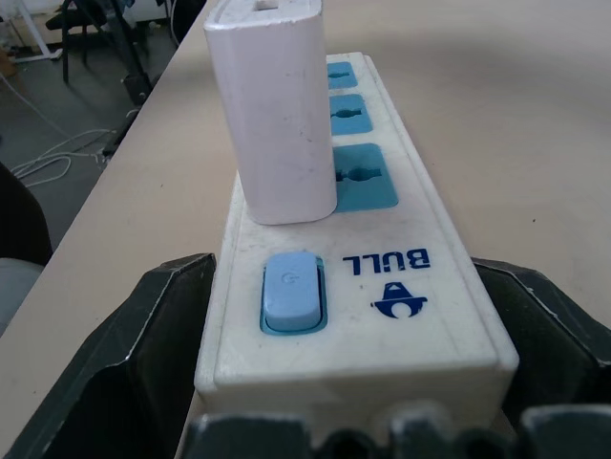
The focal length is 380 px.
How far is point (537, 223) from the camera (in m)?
0.14
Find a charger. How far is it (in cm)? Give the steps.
Pixel: (272, 114)
Edge pixels: (224, 114), (330, 106)
Apparent size = √((330 − 224)² + (114 − 106)²) = 106 px
True size ≈ 2.2 cm
Distance from the camera = focal length × true size / apparent size = 380 × 2.2 / 106 = 7.9 cm
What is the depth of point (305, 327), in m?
0.07
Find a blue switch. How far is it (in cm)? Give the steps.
Pixel: (291, 292)
Edge pixels: (263, 293), (321, 293)
Apparent size = 321 − 263 = 58 px
True size ≈ 1.1 cm
Distance from the camera = focal length × true size / apparent size = 380 × 1.1 / 58 = 7.2 cm
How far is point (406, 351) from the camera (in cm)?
6.5
